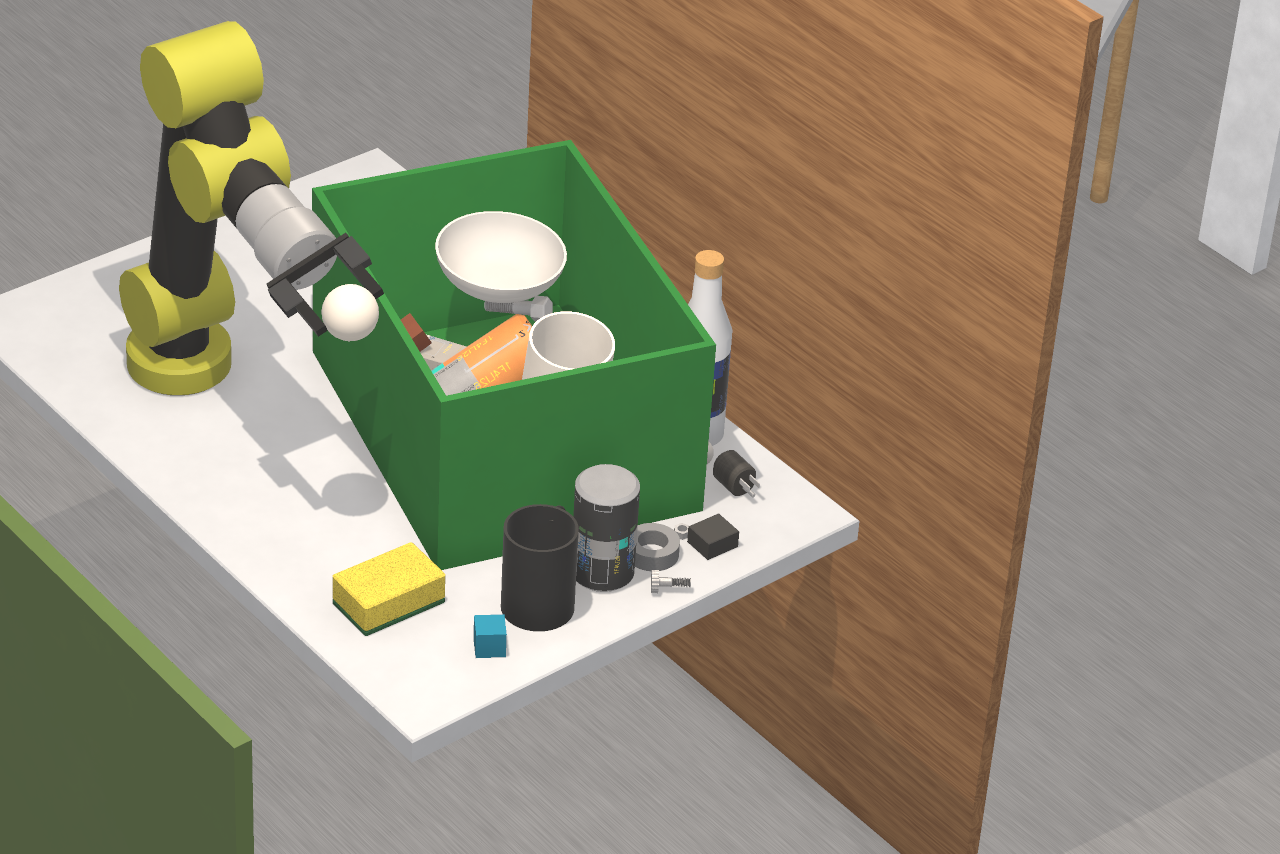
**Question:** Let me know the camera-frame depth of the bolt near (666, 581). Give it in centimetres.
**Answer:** 375 cm

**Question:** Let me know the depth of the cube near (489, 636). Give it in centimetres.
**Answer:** 365 cm

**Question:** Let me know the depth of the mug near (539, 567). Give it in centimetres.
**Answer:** 365 cm

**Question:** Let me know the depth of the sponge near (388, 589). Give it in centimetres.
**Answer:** 368 cm

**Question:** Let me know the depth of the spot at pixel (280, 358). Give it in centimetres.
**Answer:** 404 cm

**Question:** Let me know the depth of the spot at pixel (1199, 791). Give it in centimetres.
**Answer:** 460 cm

